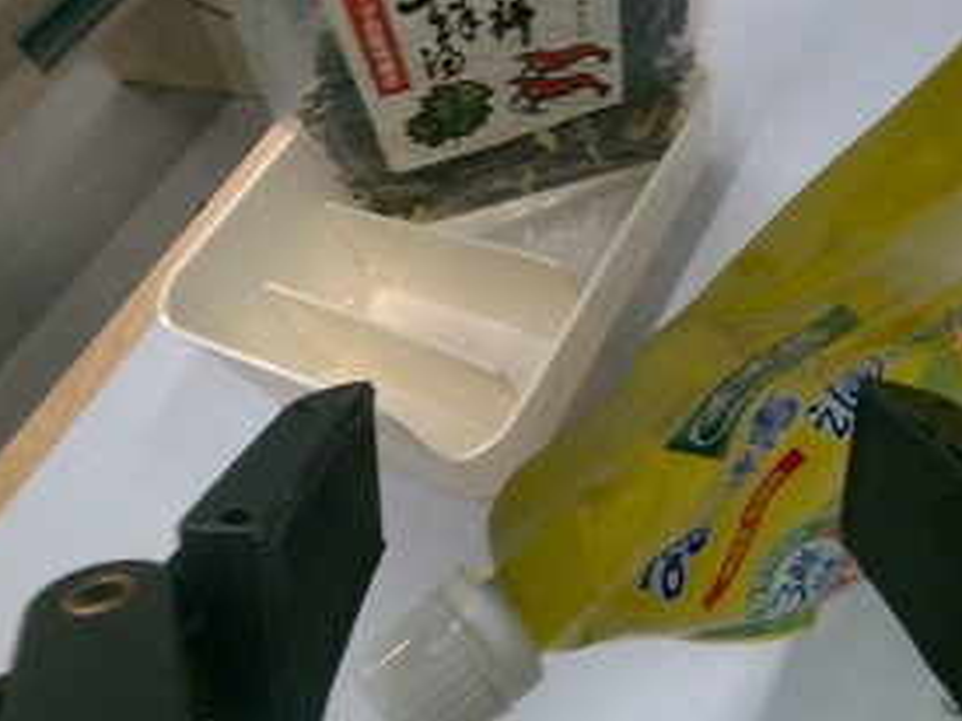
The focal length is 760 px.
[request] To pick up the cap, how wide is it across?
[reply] 2.1 cm
